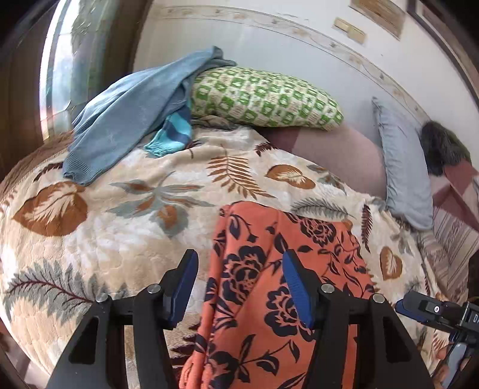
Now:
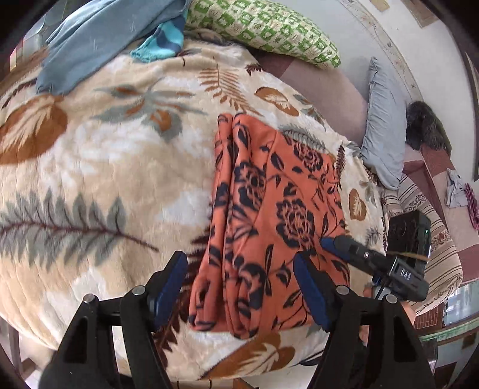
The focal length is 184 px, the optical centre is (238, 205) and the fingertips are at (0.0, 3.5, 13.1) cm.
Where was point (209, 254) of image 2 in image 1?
[196, 341]
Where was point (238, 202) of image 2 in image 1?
[221, 296]
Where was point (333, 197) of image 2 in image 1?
[352, 265]
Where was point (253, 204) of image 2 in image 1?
[236, 297]
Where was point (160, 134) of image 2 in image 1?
[164, 230]
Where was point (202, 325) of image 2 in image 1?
out of view
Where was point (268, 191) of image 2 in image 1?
[261, 281]
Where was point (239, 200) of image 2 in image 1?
[222, 293]
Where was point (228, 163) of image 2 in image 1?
[215, 258]
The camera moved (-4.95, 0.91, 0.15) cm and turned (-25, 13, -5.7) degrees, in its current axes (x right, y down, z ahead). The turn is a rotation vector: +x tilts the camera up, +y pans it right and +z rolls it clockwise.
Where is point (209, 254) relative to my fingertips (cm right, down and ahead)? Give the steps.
Match in image 1: (196, 341)
Lens distortion: too large to triangulate
Depth by eye ≈ 14.6 cm
Right of the camera = (x − centre x) × depth / focal length = (209 − 238) × 14.6 / 184 = -2.3 cm
Down from the camera = (y − centre y) × depth / focal length = (254 − 205) × 14.6 / 184 = 3.9 cm
From the fingertips = (right, down, depth) − fingertips = (-2.3, 3.9, 14.6) − (0.0, 3.5, 13.1) = (-2.3, 0.4, 1.5) cm
Between the fingers? maybe
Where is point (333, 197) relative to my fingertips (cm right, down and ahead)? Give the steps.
Match in image 1: (352, 265)
Lens distortion: too large to triangulate
Depth by eye ≈ 27.2 cm
Right of the camera ≈ 15.4 cm
Down from the camera ≈ -1.4 cm
From the fingertips = (right, down, depth) − fingertips = (15.4, -1.4, 27.2) − (0.0, 3.5, 13.1) = (15.4, -4.9, 14.1) cm
Between the fingers? no
